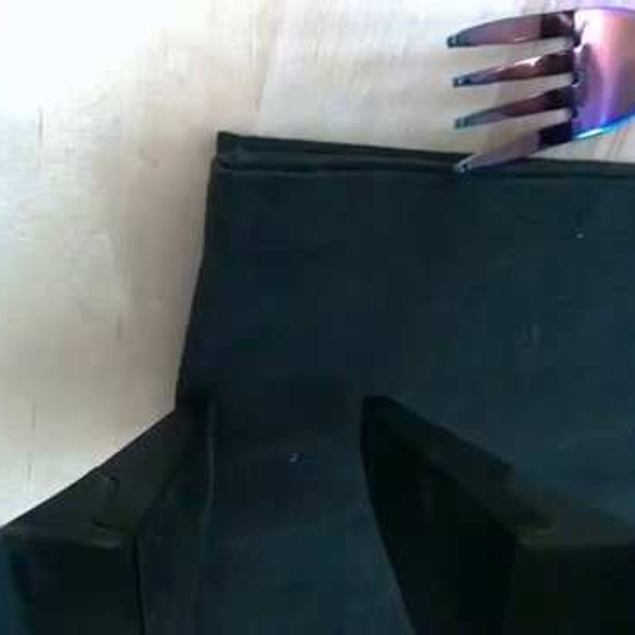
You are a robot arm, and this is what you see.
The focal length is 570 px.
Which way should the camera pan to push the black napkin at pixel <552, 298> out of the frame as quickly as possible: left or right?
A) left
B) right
A
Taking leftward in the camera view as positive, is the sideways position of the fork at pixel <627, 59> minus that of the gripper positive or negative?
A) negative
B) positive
A
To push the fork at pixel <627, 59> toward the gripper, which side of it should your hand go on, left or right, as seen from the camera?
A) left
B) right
B
